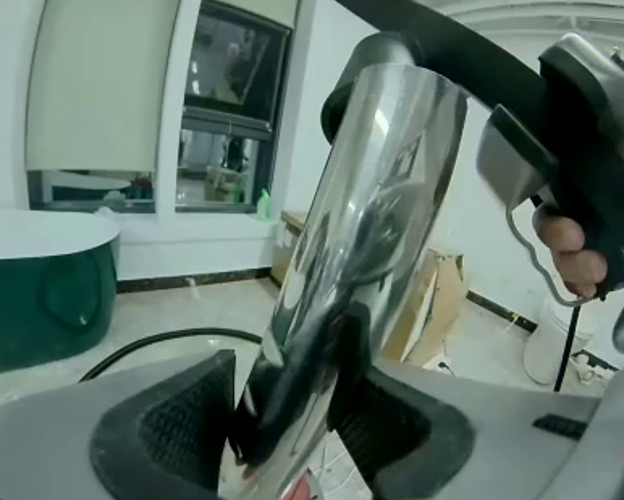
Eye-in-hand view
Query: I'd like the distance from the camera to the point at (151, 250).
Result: 122.4 centimeters
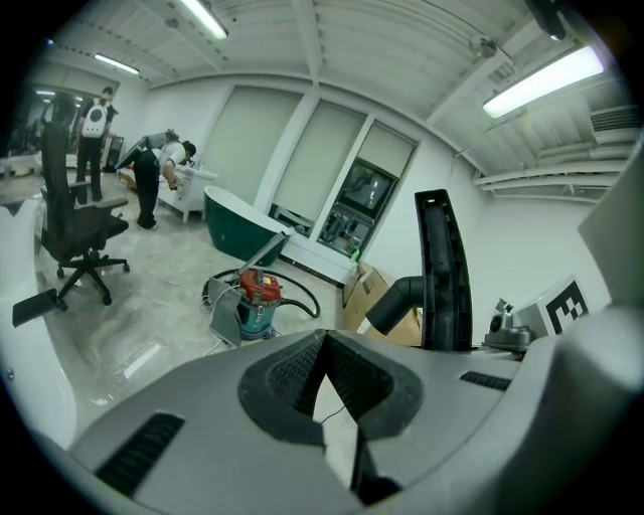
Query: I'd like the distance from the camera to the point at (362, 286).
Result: 141.6 centimeters
